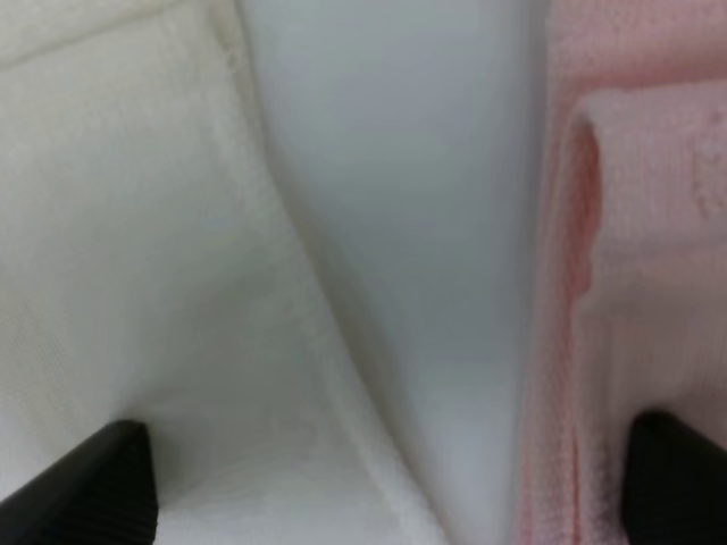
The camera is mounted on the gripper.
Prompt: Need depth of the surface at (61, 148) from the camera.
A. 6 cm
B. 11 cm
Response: B

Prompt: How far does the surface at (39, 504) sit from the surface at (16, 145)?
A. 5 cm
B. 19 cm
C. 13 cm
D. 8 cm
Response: A

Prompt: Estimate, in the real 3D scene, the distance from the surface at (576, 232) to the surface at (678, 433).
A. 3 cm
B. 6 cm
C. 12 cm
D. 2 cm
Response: A

